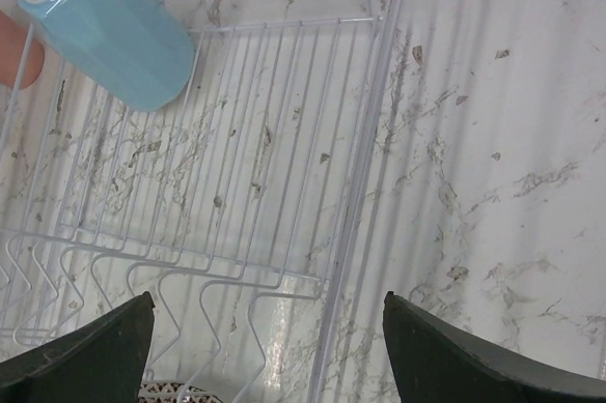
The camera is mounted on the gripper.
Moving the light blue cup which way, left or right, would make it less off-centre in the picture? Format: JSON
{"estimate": "right"}
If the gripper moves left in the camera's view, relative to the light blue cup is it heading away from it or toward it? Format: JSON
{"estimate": "toward it"}
